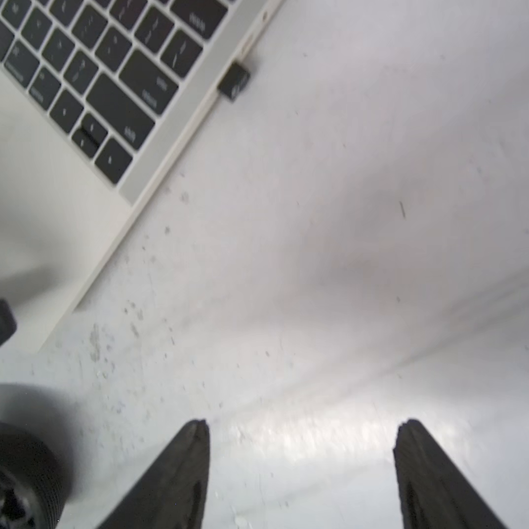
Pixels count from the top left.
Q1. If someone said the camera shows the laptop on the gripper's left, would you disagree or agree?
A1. agree

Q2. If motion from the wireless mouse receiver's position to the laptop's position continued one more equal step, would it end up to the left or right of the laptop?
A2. left

